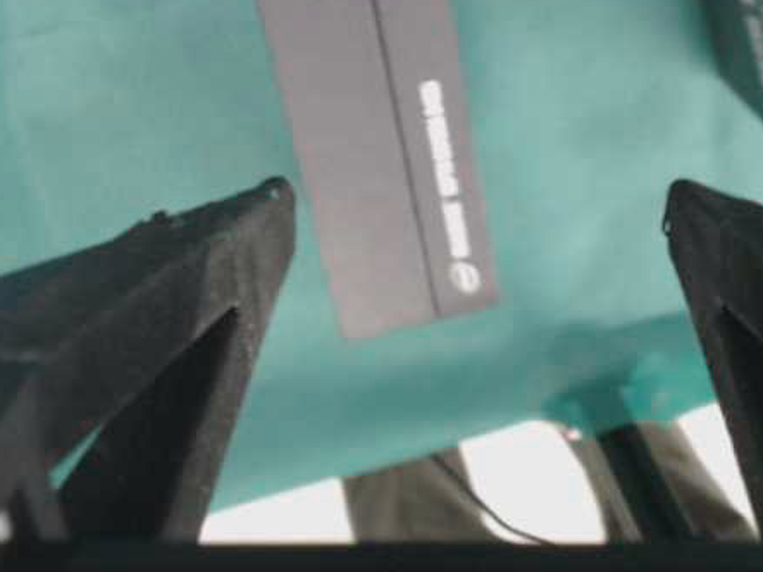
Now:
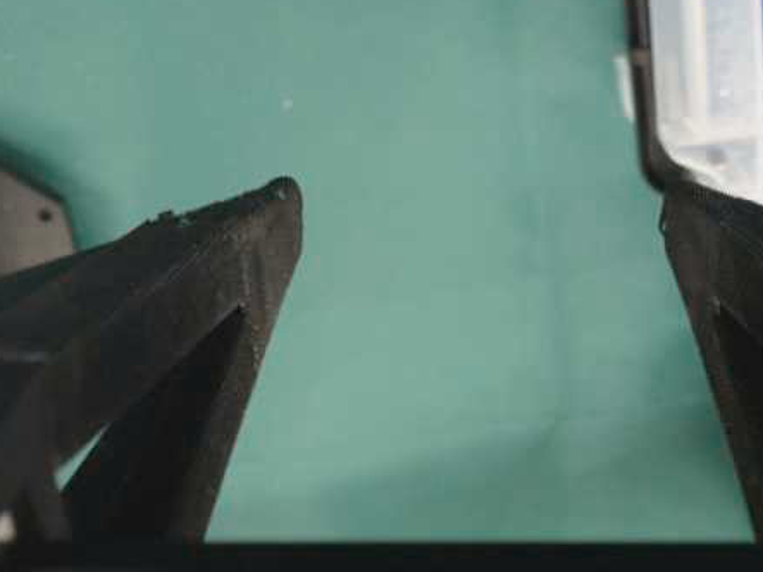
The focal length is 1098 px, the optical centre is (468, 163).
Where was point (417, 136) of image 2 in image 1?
out of view
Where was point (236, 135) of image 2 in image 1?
out of view
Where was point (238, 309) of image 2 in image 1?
on the gripper
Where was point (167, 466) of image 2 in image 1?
on the gripper
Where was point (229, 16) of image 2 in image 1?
out of view
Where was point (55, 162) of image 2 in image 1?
out of view
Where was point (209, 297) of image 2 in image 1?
on the gripper
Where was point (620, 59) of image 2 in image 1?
out of view
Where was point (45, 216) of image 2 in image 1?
out of view
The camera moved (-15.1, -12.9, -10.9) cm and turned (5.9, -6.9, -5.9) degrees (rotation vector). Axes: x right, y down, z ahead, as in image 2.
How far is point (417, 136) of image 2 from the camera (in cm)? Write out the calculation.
In image 1: out of view, so can't triangulate
Estimated depth: about 43.8 cm
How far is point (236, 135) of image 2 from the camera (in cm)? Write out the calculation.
In image 1: out of view, so can't triangulate
Estimated depth: about 43.3 cm
